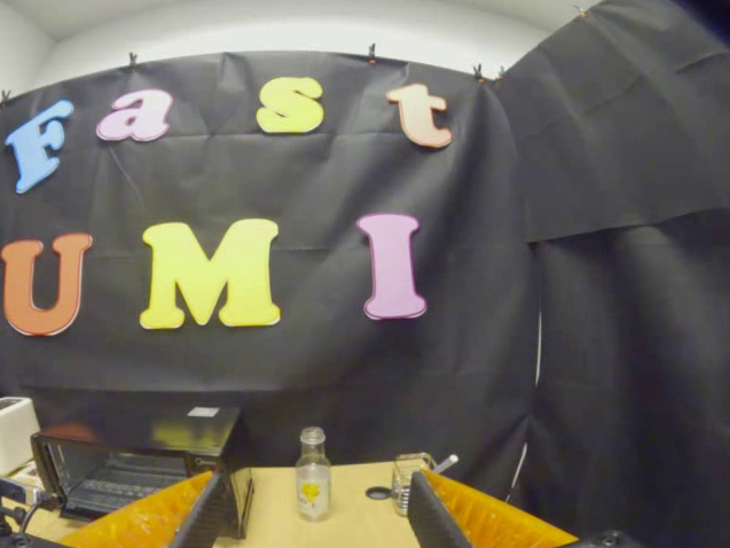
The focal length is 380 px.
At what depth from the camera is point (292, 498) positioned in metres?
0.546

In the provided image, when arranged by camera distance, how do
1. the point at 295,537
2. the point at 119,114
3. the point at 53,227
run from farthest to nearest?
the point at 119,114, the point at 53,227, the point at 295,537

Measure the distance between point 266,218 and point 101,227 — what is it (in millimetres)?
451

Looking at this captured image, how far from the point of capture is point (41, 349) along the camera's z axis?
67.3 cm

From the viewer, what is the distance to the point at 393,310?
91.5 cm

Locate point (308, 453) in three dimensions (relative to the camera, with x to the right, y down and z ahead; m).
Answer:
(-0.084, 0.322, 0.514)

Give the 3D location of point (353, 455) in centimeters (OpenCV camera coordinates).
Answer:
(-1.7, 52.1, 83.0)

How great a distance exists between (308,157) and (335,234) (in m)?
0.264

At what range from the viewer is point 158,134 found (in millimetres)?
867

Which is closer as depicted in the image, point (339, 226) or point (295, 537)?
point (295, 537)

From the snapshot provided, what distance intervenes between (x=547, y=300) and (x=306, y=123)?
87.0cm

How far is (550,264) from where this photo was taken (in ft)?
3.053

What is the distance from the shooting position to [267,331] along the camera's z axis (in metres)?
0.848

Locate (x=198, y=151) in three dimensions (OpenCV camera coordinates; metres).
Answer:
(-0.435, -0.403, 0.892)

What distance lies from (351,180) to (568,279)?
2.098 ft

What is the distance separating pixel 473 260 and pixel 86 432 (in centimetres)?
100.0

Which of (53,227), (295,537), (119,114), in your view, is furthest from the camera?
(119,114)

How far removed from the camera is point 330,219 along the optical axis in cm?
93.6

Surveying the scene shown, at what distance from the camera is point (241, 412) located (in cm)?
60.4

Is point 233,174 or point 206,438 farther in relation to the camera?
point 233,174

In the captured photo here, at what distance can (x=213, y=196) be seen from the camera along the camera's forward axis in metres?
0.881

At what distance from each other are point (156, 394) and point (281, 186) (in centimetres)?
68.9

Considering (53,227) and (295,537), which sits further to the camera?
(53,227)
